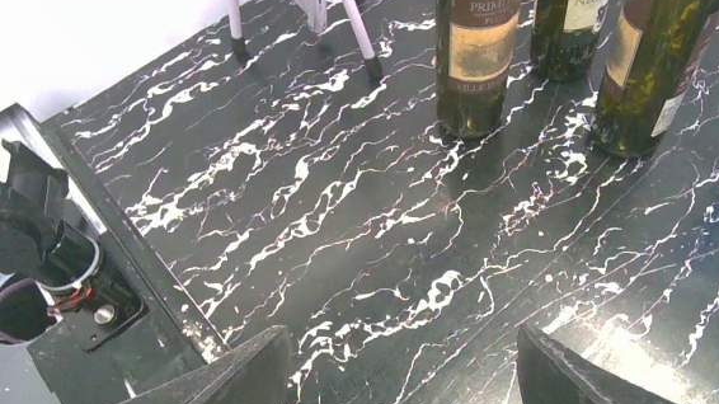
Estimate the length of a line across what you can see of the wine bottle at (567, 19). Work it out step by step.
Actual span ≈ 6.9 cm
Opposite edges: (535, 17), (602, 23)
Apparent span = √((602 - 535)² + (23 - 17)²) = 67 px
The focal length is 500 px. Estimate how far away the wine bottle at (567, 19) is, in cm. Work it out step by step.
Depth = focal length · actual span / apparent span = 500 · 6.9 / 67 = 51.5 cm
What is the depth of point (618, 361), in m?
0.415
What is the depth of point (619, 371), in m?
0.411
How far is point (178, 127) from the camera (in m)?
0.610
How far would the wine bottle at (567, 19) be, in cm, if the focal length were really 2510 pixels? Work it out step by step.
Depth = focal length · actual span / apparent span = 2510 · 6.9 / 67 = 258.5 cm
